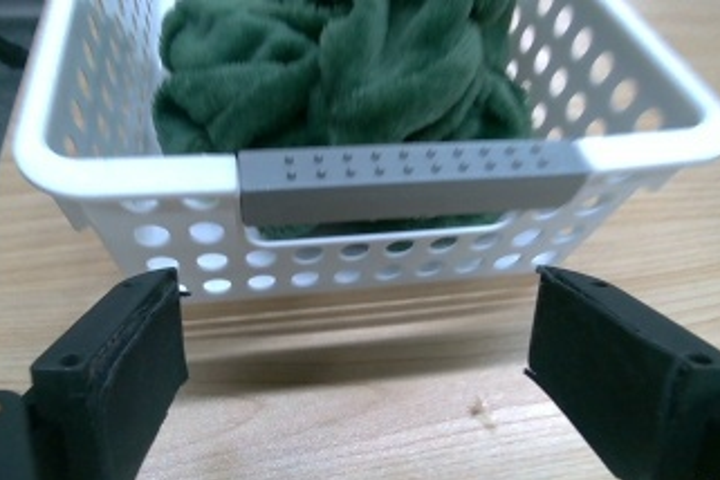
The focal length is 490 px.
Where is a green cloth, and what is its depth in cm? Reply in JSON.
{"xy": [299, 72], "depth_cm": 15.9}
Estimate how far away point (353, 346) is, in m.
0.166
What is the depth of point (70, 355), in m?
0.067
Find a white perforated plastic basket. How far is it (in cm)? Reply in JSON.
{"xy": [633, 120], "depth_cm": 14.7}
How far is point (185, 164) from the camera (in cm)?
10.5
